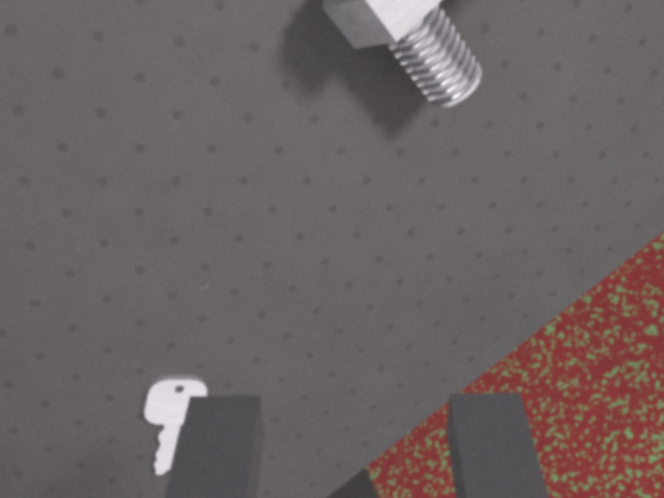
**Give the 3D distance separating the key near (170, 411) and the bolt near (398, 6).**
~18 centimeters.

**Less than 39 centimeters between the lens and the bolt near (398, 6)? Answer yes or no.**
Yes.

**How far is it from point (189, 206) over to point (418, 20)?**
~10 centimeters.

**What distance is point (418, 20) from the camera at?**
~20 centimeters.

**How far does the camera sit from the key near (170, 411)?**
~28 centimeters.

